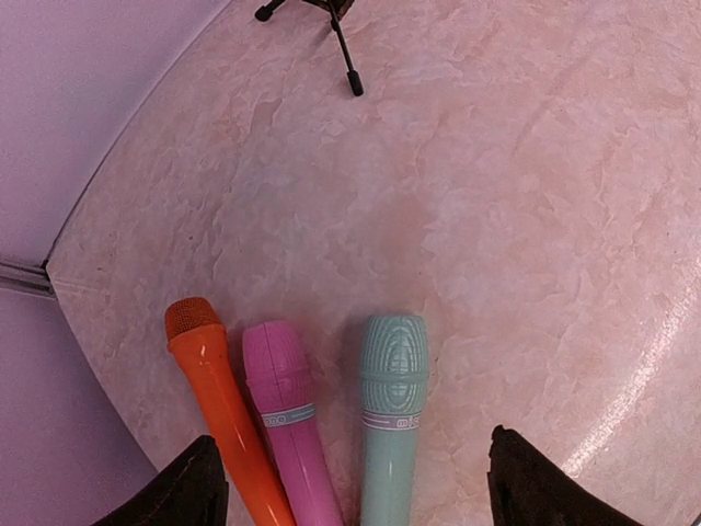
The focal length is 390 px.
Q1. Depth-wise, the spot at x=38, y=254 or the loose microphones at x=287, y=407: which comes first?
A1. The loose microphones at x=287, y=407

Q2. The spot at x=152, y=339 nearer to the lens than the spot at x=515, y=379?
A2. No

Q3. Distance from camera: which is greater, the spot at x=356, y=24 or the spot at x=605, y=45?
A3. The spot at x=356, y=24

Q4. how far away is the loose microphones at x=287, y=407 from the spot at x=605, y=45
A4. 15.4 inches

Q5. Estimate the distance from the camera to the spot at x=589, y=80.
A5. 10.0 inches

